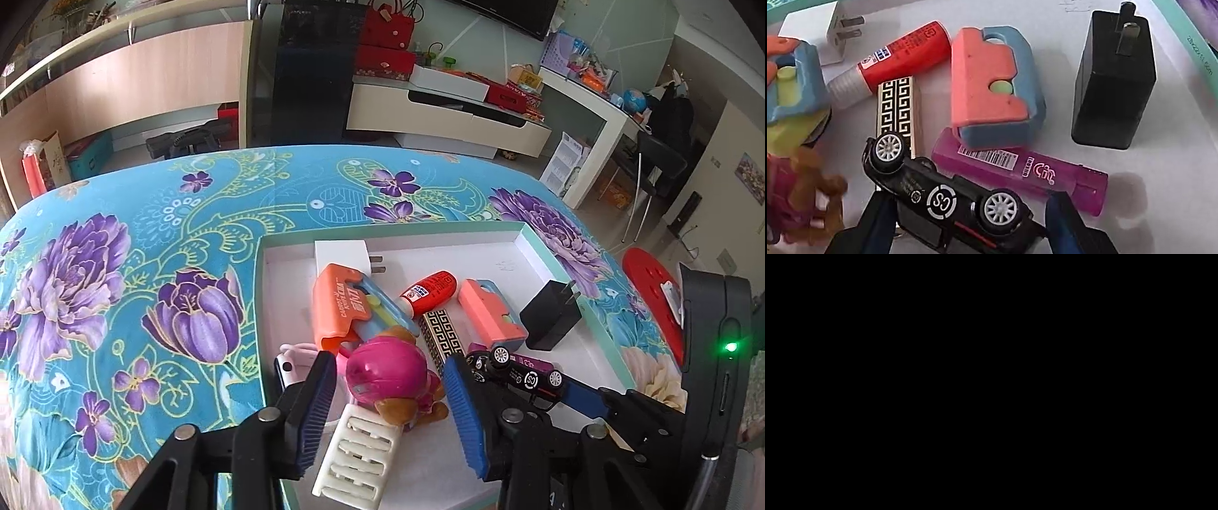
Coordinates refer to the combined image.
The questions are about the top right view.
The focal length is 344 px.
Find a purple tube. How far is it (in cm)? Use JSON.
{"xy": [1025, 172], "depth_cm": 14.4}
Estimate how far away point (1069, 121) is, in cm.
16.7
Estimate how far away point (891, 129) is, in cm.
16.0
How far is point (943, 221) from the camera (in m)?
0.102
